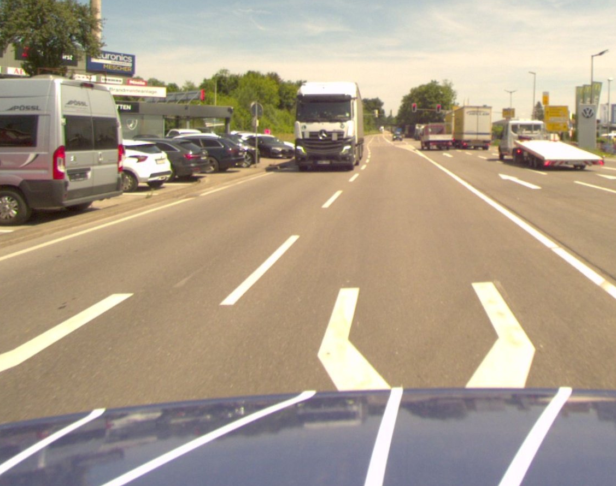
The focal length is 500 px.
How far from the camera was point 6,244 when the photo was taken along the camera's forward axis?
8.61 meters

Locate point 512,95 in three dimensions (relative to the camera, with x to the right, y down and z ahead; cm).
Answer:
(3152, -2218, 6983)

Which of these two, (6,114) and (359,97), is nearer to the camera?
(6,114)

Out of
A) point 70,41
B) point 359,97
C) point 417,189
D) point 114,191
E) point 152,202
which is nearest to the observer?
point 114,191

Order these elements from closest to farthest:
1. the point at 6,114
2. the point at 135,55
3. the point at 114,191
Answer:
the point at 6,114, the point at 114,191, the point at 135,55

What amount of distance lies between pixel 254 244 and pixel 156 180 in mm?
8012

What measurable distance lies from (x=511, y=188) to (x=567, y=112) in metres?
35.7

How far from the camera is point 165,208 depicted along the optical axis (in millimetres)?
12503

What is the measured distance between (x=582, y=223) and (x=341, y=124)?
1333 centimetres

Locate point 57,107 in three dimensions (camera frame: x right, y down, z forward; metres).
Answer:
(-4.39, -2.51, 9.62)

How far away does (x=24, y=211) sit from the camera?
9.94 m

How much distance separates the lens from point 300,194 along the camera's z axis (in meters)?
14.1

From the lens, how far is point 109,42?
196 ft

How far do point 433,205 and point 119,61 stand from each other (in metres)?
79.2

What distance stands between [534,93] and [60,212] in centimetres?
5368

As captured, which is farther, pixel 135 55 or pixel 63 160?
pixel 135 55

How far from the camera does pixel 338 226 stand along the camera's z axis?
926 cm

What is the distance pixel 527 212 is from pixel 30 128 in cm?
923

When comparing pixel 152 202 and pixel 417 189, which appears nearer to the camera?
pixel 152 202

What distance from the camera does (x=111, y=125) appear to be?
11118mm

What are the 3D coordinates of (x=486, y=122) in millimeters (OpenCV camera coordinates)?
(16128, -10703, 41780)

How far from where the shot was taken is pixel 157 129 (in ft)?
110

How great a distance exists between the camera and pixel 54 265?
24.9 ft
